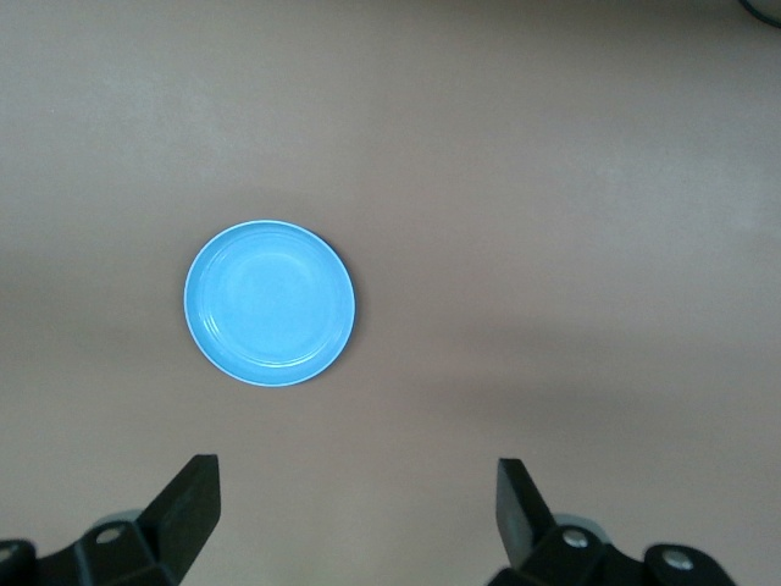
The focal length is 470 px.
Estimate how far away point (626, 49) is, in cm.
53.3
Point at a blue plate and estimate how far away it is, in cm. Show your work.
Location: (270, 298)
Edges: (184, 303), (354, 303)
Apparent size = 354 - 184 = 170 px
Actual size ≈ 19.9 cm
Depth = focal length · actual size / apparent size = 470 · 19.9 / 170 = 55.0 cm
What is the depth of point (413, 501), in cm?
61.4
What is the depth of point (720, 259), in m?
0.569
